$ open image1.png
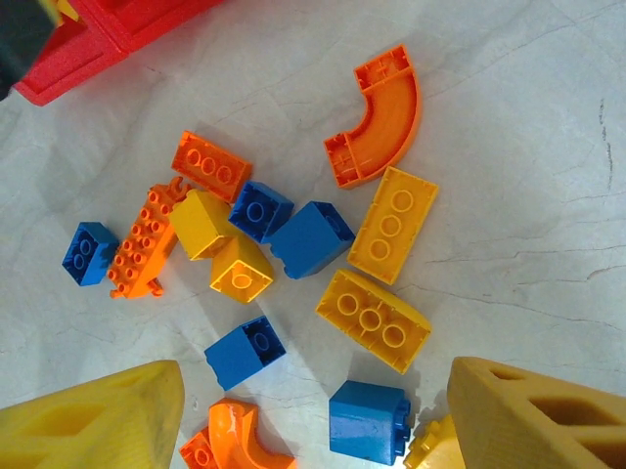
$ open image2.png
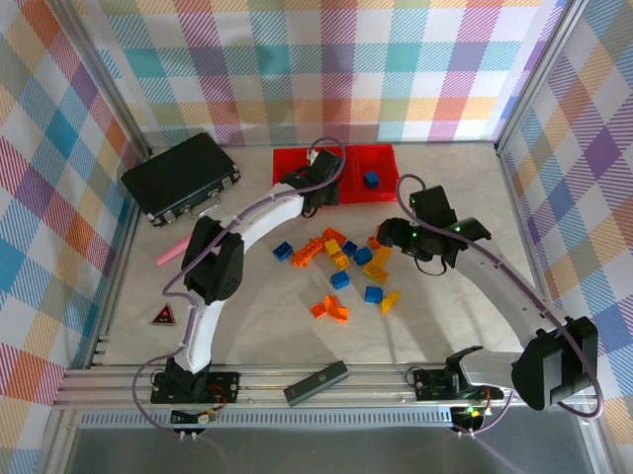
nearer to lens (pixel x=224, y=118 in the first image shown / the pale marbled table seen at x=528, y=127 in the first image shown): the pale marbled table seen at x=528, y=127 in the first image shown
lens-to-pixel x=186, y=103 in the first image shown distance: 30.7 cm
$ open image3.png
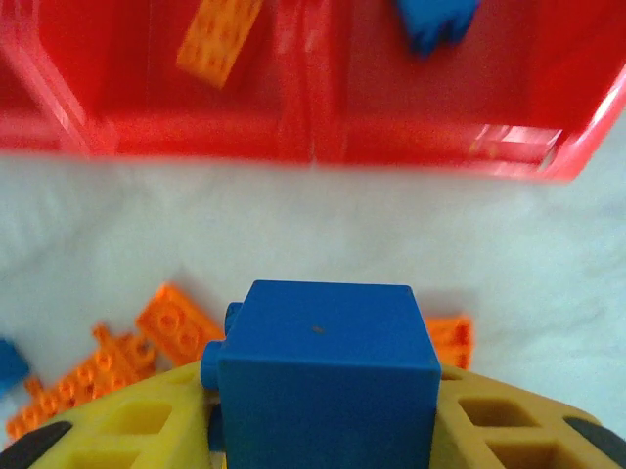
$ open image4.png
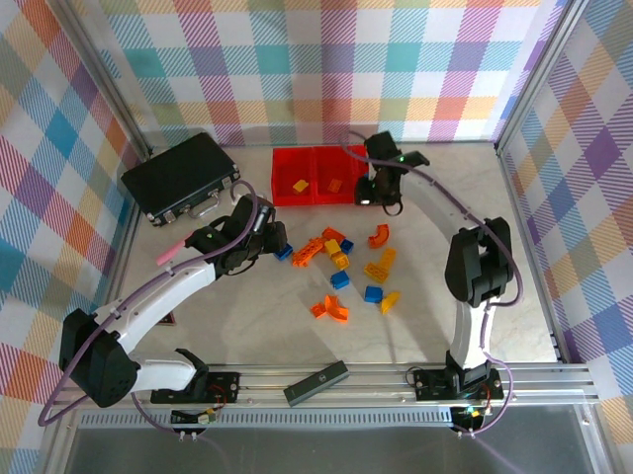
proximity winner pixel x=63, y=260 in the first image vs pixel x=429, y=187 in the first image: pixel x=429, y=187 in the first image
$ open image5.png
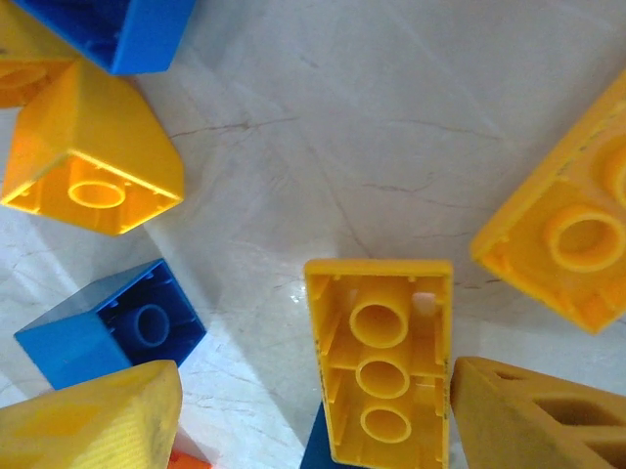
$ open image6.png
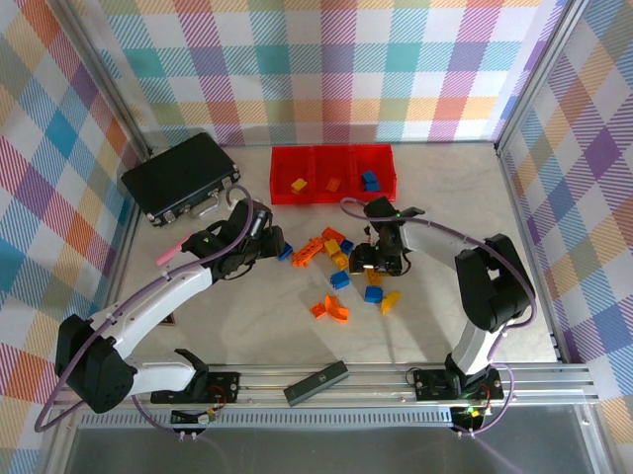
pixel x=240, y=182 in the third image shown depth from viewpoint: 22.9 cm
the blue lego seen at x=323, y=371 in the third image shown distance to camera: 6.5 cm
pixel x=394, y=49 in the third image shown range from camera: 20.7 cm
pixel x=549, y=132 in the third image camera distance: 15.6 cm
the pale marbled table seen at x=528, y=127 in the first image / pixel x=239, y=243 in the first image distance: 18.9 cm
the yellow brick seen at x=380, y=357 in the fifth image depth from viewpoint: 9.0 cm
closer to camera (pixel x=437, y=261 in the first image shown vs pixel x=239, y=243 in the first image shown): pixel x=437, y=261 in the first image shown
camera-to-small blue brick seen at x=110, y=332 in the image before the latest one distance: 10.4 cm
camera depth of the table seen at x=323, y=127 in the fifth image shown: 9.6 cm
